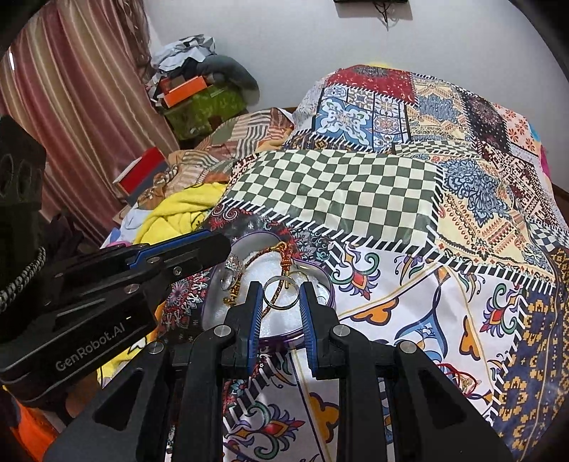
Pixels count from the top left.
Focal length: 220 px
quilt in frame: YES
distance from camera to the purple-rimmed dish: 0.143 meters
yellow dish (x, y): yellow dish not visible
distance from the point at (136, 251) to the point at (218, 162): 0.702 meters
